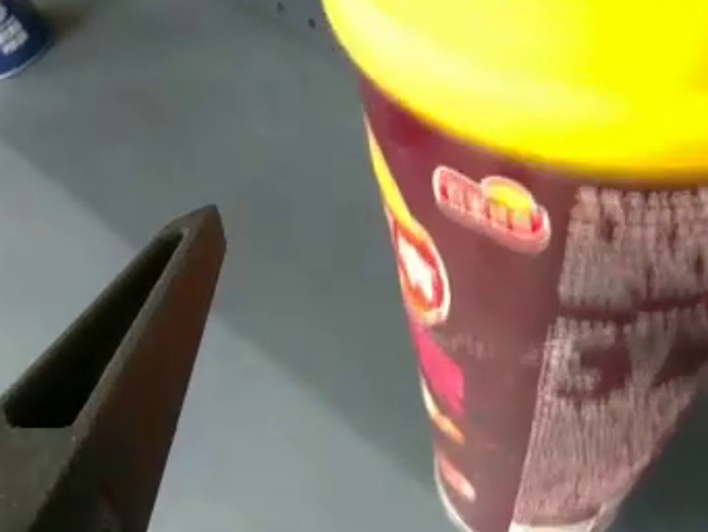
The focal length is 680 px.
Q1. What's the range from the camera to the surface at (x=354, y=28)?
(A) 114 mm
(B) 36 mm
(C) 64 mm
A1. (C)

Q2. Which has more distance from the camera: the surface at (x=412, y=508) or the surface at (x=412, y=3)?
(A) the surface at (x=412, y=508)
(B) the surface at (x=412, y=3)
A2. (A)

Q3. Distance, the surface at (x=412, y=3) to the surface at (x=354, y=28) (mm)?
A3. 6 mm.

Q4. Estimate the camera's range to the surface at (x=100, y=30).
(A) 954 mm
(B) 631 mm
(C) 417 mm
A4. (C)

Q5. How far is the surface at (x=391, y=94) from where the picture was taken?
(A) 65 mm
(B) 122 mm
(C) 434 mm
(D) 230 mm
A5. (A)

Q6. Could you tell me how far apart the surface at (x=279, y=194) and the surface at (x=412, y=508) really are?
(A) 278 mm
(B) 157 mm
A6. (B)

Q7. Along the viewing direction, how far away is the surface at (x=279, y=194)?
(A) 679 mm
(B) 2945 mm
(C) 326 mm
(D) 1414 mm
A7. (C)

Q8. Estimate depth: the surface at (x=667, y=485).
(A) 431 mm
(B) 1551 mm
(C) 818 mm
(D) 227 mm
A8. (D)

